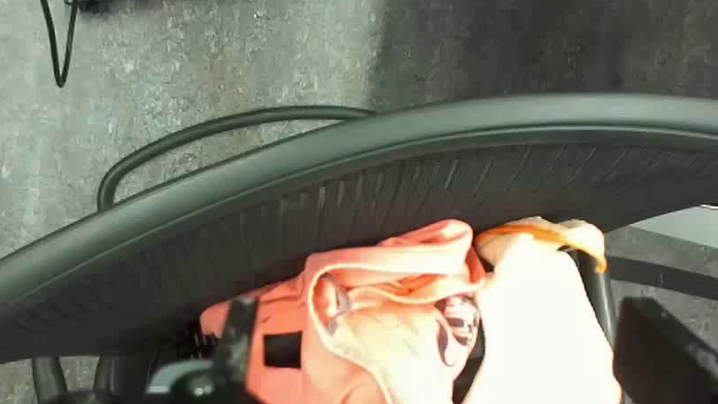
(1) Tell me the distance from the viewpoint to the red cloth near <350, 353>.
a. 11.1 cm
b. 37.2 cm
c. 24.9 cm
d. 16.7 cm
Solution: b.
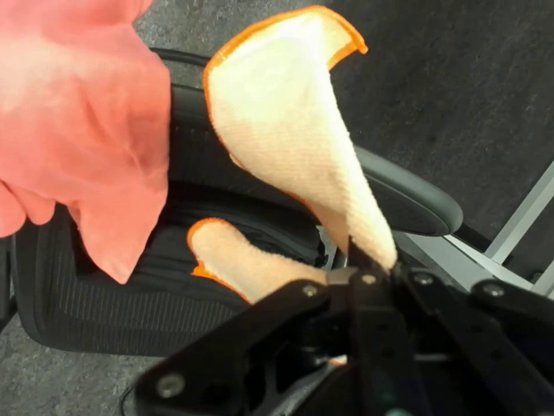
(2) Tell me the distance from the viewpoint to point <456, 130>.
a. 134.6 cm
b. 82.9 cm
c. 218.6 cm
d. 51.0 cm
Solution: a.
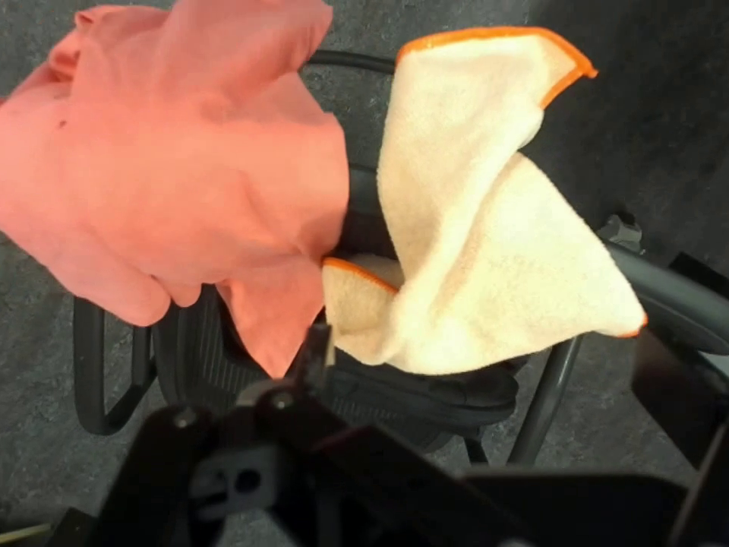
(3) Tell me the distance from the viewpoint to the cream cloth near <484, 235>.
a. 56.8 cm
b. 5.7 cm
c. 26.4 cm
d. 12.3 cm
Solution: c.
